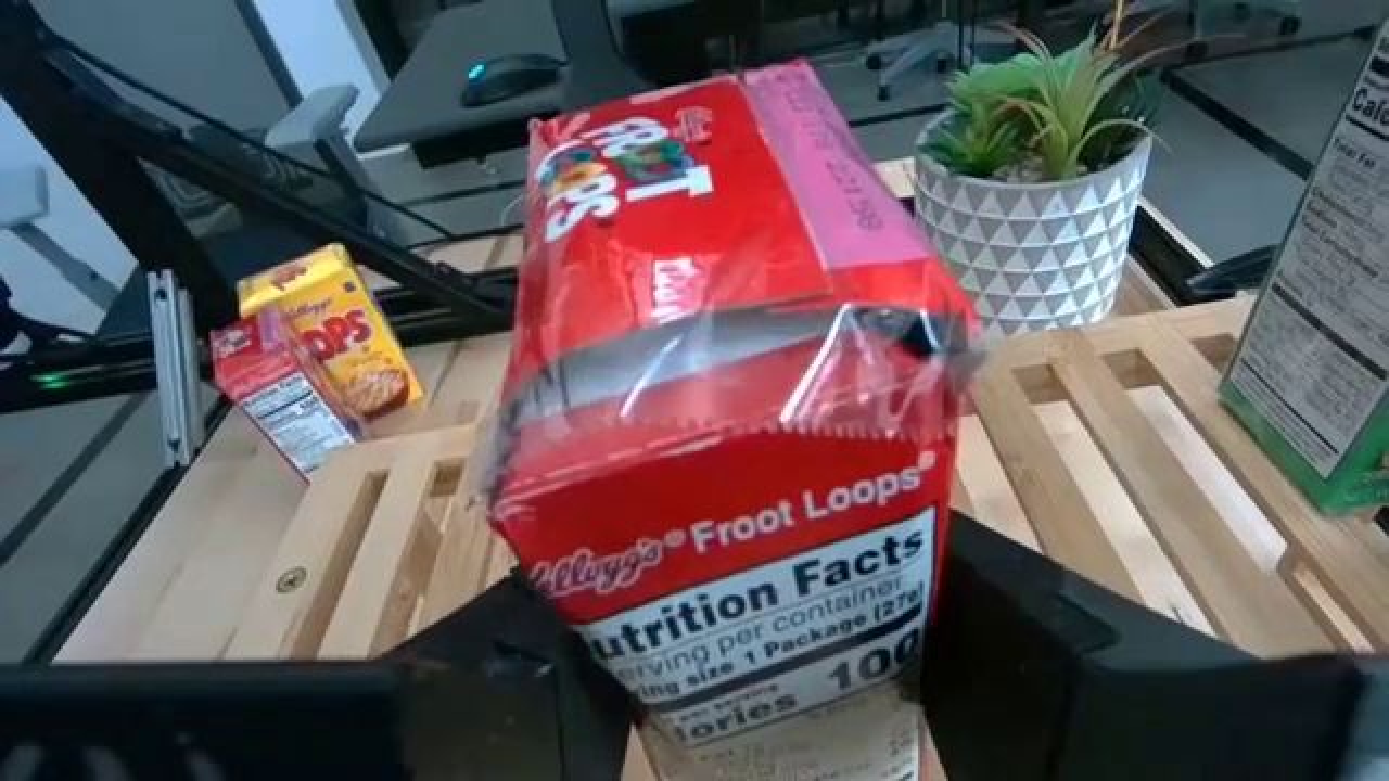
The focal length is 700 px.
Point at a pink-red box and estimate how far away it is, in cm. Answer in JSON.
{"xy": [725, 369], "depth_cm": 5.7}
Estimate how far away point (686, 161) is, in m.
0.080
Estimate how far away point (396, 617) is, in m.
0.191
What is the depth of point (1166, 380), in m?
0.205
